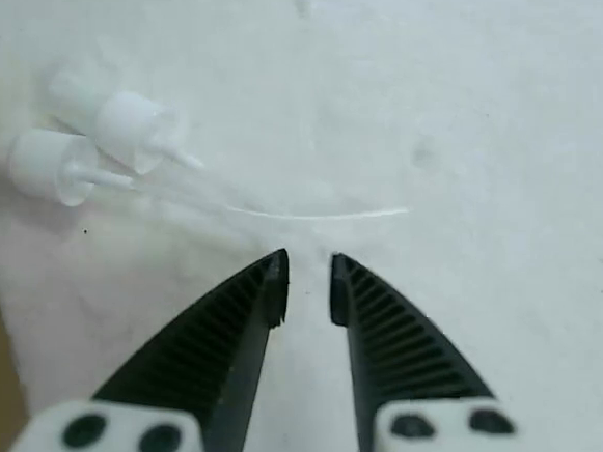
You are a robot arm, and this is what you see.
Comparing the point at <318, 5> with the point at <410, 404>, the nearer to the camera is the point at <410, 404>.
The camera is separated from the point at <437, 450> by 7.2 cm.
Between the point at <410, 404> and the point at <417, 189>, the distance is 12.1 cm.
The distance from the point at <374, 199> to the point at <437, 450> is 12.3 cm.
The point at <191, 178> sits 18.6 cm from the camera.
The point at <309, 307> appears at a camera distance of 17.9 cm.
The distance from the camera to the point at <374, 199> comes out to 18.6 cm.
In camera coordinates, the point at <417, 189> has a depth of 18.8 cm.
